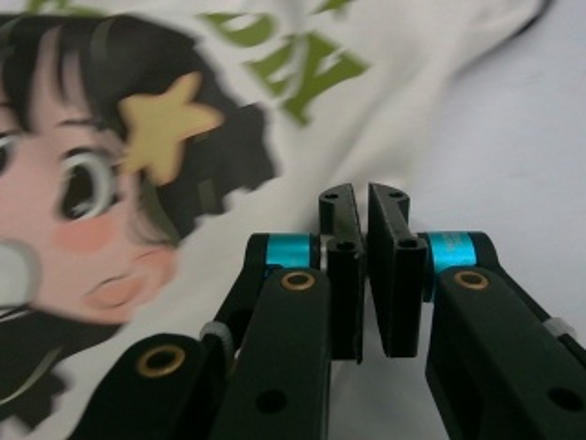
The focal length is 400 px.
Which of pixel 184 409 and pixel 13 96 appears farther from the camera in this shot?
pixel 13 96

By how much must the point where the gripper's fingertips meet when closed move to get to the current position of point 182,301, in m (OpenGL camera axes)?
(-0.047, -0.016, 0.000)

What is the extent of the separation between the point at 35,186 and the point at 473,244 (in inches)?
5.58

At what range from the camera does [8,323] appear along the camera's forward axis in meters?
0.12

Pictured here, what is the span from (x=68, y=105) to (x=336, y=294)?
138mm

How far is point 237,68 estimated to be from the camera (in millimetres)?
159

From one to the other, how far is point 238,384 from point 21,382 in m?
0.09

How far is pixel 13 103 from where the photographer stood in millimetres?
165

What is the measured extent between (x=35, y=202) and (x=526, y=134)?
0.16m

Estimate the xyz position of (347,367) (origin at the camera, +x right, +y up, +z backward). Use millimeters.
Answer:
(13, -35, -94)

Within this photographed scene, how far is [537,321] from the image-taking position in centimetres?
5.8

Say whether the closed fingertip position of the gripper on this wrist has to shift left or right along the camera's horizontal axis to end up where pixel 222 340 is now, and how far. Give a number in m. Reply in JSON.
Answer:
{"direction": "left", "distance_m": 0.028}

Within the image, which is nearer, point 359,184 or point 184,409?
point 184,409

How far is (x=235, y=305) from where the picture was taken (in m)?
0.07

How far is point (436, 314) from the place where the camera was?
7.2 centimetres

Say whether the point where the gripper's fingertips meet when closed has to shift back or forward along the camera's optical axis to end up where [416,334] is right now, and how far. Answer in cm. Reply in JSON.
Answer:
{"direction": "back", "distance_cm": 3.0}

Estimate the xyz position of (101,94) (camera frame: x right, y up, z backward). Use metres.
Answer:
(-0.075, 0.049, -0.161)

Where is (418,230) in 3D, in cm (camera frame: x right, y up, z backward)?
(3.7, -0.3, -11.5)

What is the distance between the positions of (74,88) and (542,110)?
17.5 cm

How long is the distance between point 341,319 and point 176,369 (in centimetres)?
3.7

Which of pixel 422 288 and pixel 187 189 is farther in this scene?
pixel 187 189

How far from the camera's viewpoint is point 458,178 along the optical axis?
0.12 meters

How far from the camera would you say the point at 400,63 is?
0.15 m

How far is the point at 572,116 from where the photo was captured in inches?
4.89

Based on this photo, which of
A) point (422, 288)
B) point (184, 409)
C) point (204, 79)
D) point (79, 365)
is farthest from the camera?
point (204, 79)

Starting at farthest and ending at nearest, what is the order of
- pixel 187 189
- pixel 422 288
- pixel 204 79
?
1. pixel 204 79
2. pixel 187 189
3. pixel 422 288

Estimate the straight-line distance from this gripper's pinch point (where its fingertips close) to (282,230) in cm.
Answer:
2.3
